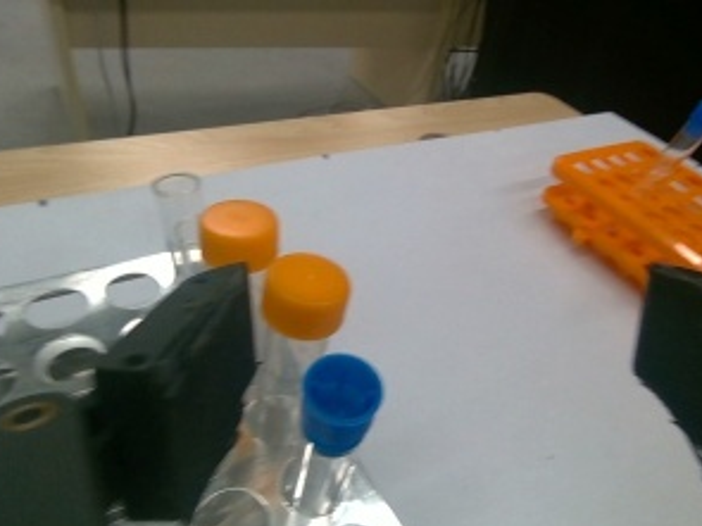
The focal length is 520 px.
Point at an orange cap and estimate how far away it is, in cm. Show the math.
Location: (305, 289)
Edges: (264, 286), (345, 306)
Size in pixels = √((345 - 264)² + (306 - 286)²) = 83 px
Actual size ≈ 2.0 cm
Depth = focal length × actual size / size in pixels = 520 × 2.0 / 83 = 12.5 cm
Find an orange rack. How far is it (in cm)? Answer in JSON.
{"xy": [674, 220], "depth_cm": 35.4}
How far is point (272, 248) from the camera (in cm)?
13.7
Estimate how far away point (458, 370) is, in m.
0.282
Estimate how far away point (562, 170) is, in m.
0.384
